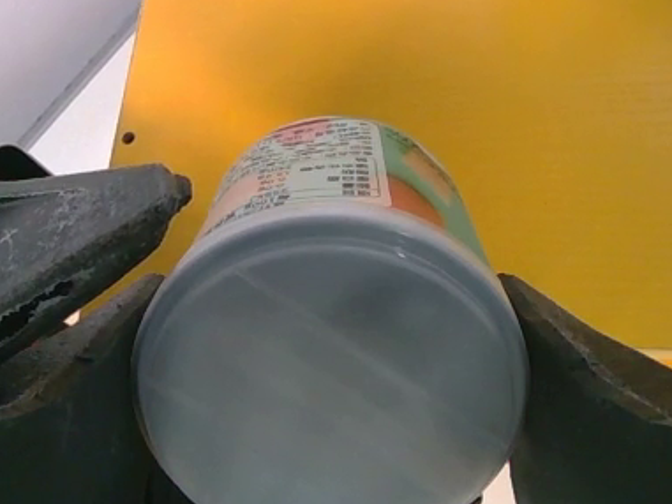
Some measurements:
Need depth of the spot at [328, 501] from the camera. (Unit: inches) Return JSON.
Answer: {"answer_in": 5.0}
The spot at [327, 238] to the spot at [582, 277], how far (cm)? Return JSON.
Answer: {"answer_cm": 11.3}
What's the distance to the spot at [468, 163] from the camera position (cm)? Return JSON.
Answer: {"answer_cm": 21.0}
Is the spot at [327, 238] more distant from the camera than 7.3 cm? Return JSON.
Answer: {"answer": true}
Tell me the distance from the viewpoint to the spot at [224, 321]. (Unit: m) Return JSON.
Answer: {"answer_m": 0.111}
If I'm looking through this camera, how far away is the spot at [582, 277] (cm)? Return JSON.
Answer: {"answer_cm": 19.3}
